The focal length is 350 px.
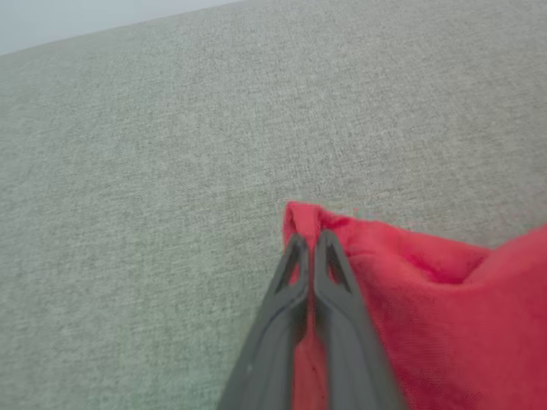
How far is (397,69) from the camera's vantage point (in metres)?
0.159

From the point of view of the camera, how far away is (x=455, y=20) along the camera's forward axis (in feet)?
0.595

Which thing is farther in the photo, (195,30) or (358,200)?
(195,30)

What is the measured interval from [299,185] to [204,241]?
0.040 m

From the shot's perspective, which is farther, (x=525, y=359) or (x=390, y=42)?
(x=390, y=42)

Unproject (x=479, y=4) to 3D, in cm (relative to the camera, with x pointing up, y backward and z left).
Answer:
(11.5, -18.9, -11.7)

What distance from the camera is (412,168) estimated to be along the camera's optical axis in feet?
0.407

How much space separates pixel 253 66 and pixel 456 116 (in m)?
0.101

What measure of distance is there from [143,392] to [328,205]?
3.21 inches

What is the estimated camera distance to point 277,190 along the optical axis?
12.8cm

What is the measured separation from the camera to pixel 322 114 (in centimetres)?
14.9

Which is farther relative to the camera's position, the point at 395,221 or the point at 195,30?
the point at 195,30

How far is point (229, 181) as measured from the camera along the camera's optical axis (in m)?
0.135

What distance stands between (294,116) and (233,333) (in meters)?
0.094

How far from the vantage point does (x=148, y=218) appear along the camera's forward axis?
0.131 m

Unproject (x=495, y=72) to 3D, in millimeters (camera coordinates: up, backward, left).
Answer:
(60, -149, -100)

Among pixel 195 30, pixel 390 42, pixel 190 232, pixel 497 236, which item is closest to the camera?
pixel 497 236

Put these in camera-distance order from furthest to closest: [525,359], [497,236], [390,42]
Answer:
[390,42] > [497,236] > [525,359]

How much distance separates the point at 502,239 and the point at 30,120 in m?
0.220

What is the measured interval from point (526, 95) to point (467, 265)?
0.293 ft

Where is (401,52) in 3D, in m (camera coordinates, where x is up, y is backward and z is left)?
(0.075, -0.168, -0.063)

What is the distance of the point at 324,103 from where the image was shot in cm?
15.3

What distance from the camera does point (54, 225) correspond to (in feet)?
0.452
